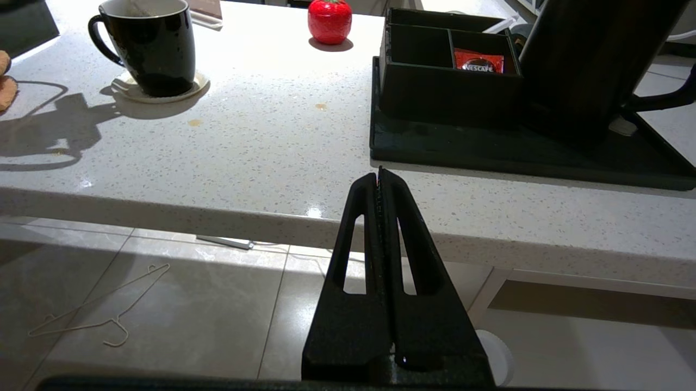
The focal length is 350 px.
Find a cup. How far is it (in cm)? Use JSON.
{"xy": [148, 25], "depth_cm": 36.6}
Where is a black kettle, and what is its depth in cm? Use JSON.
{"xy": [595, 41], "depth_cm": 35.9}
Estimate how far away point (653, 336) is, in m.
1.157
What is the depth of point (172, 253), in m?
1.283
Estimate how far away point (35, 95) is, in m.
0.418
